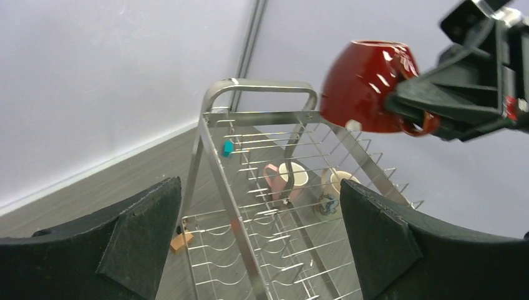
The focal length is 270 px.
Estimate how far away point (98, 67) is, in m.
0.568
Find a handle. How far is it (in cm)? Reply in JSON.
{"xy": [271, 167], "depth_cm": 75.4}
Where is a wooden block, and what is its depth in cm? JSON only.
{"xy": [179, 242], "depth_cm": 60.2}
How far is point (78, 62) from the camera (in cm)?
53.1
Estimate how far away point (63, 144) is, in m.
0.604
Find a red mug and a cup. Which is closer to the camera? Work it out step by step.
Red mug: pixel (375, 64), depth ≈ 26.3 cm
Cup: pixel (327, 209), depth ≈ 74.6 cm
Comparison: 26.3 < 74.6
Closer: red mug
